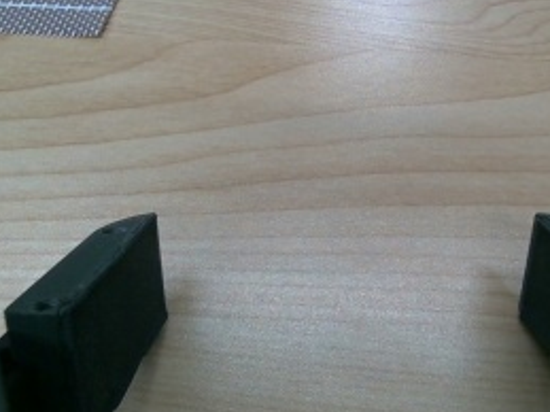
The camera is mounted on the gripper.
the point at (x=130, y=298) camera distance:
7.6 cm
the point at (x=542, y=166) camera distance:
11.5 cm
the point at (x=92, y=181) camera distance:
12.1 cm
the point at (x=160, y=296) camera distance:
10.0 cm
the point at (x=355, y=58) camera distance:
13.8 cm
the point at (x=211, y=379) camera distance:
9.6 cm
